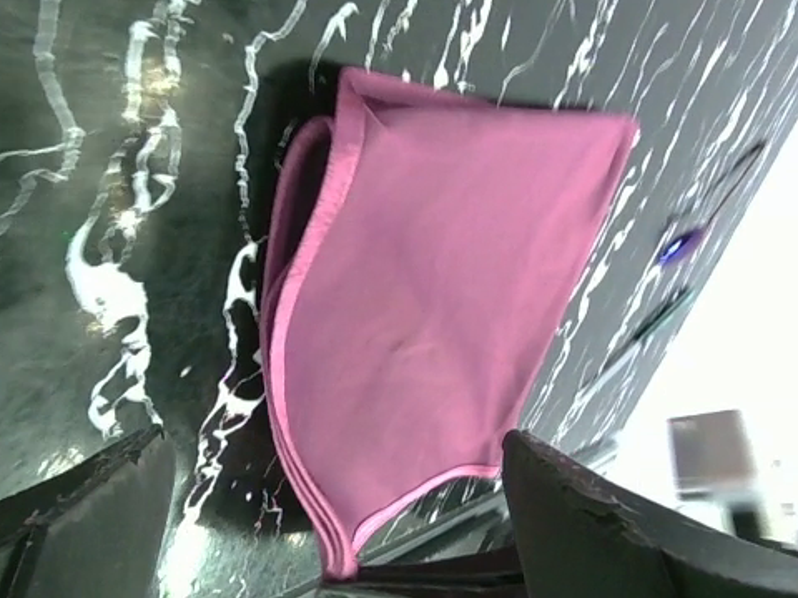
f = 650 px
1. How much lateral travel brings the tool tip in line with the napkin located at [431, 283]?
Right: 37 mm.
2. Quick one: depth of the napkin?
288 mm.
